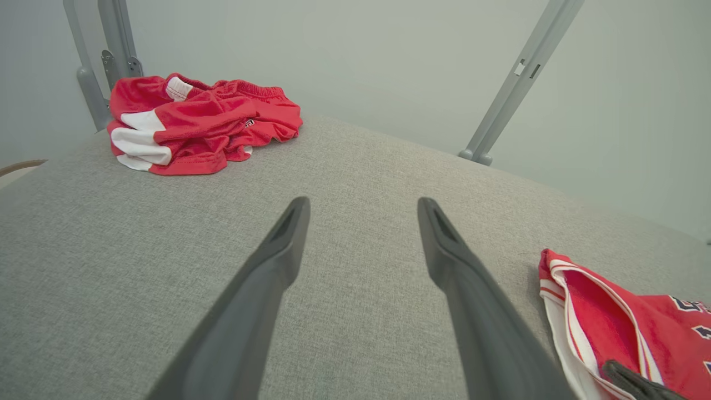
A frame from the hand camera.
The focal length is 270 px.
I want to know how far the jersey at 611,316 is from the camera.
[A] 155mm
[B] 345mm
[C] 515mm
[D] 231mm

D

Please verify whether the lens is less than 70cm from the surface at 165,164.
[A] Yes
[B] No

A

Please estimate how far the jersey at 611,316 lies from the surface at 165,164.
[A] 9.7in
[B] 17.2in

B

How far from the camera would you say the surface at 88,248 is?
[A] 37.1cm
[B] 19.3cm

B

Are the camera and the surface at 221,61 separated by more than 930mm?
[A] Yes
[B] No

B

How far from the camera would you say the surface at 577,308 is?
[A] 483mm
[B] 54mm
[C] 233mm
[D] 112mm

C

